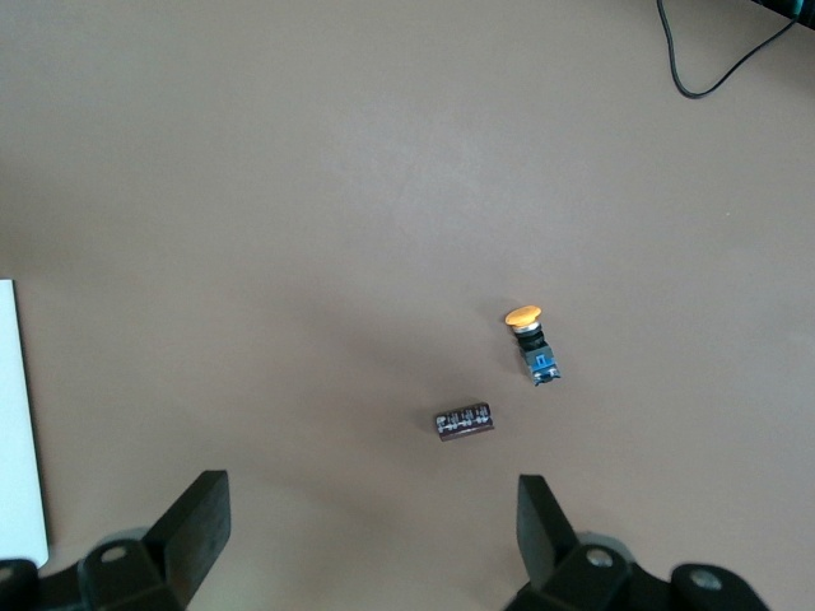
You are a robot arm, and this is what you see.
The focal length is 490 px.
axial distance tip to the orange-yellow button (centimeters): 36
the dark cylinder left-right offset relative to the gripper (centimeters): 7 right
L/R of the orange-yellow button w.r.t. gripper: right
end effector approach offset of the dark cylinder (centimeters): 37
